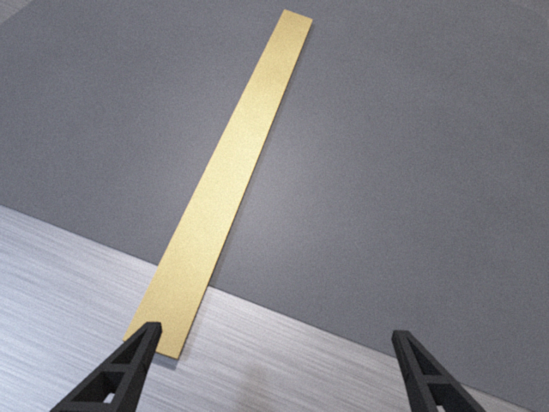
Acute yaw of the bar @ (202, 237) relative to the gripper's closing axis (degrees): 76 degrees
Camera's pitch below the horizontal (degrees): 57 degrees
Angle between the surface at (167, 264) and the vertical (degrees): 90 degrees
